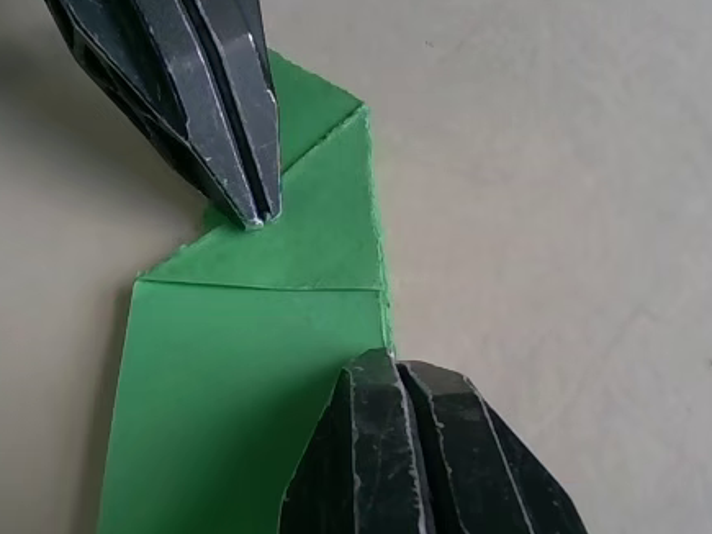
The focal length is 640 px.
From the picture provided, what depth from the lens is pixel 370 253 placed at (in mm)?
115

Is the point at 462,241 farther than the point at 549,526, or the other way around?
the point at 462,241

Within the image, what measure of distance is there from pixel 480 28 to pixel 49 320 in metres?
0.108

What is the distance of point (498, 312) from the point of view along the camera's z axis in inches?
4.44

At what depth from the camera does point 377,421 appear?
72mm

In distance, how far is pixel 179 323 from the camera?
107 millimetres

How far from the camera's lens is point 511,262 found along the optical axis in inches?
4.63

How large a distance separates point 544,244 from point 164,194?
72 millimetres

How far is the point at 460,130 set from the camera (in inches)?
5.20

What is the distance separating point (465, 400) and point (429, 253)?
0.132 ft

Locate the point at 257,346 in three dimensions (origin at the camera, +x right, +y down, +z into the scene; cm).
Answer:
(-1.6, 1.3, 10.6)

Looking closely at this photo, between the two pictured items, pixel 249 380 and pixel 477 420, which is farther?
pixel 249 380

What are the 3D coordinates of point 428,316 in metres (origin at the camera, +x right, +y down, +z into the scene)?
(0.013, 0.009, 0.112)

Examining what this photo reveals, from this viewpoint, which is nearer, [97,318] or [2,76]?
[97,318]

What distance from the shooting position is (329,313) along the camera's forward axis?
0.360 ft

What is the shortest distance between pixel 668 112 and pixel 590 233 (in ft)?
0.120

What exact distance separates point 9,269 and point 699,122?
0.139 metres

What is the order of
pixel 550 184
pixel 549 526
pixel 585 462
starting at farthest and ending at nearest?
pixel 550 184
pixel 585 462
pixel 549 526

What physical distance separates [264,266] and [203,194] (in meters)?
0.018

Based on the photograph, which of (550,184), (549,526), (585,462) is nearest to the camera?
(549,526)

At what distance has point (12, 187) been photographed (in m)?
0.124

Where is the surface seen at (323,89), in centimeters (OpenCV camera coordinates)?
(-0.7, -3.6, 13.1)

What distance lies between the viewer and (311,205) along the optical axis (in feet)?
0.389
